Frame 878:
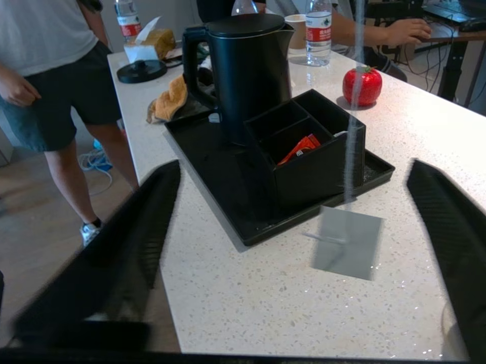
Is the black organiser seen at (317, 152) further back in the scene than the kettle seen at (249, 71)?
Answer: nope
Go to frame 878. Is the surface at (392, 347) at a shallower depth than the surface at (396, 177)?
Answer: yep
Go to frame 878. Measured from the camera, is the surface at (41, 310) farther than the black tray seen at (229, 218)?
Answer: nope
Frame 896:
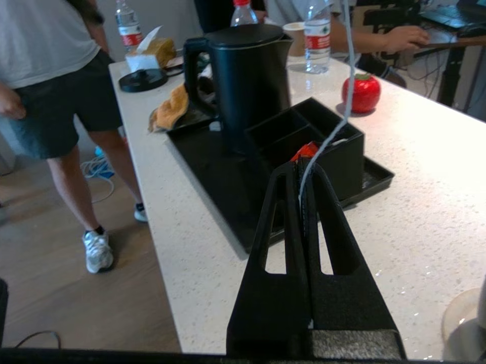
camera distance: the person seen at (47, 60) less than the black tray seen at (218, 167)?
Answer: nope
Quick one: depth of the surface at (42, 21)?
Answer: 1103 mm
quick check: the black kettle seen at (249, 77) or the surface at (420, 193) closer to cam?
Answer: the surface at (420, 193)
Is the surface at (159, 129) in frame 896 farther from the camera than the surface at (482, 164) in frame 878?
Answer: yep
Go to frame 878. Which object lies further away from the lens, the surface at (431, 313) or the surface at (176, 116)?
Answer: the surface at (176, 116)
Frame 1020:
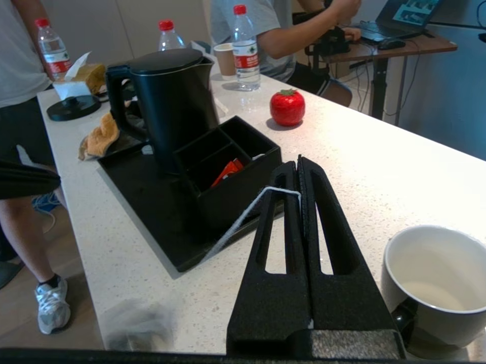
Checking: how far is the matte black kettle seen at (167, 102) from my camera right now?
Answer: 526 mm
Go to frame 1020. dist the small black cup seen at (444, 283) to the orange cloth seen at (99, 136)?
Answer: 699 mm
